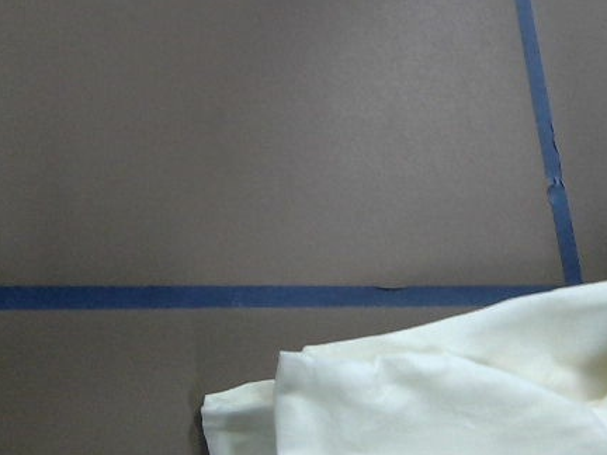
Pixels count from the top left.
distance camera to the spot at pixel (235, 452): 0.264 meters.
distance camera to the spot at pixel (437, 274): 0.310 meters.
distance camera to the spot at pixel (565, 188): 0.339 meters.
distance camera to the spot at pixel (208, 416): 0.267 meters.
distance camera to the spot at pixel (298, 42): 0.332 meters.
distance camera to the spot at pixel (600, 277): 0.327 meters.
